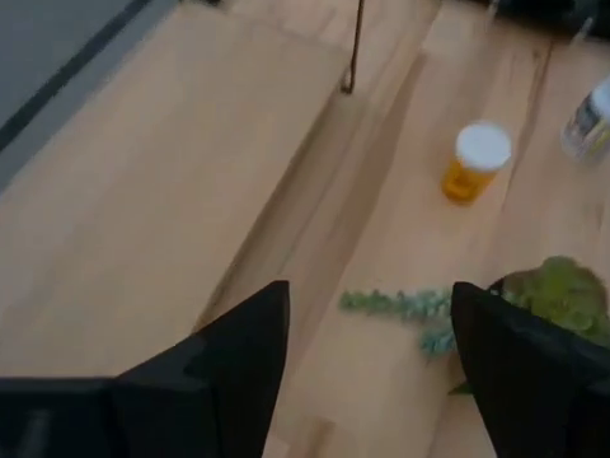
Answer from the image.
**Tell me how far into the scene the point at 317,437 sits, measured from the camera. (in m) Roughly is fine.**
0.30 meters.

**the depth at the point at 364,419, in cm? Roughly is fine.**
31 centimeters.

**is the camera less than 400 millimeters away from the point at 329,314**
Yes.

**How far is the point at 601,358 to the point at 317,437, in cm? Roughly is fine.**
28 centimeters.

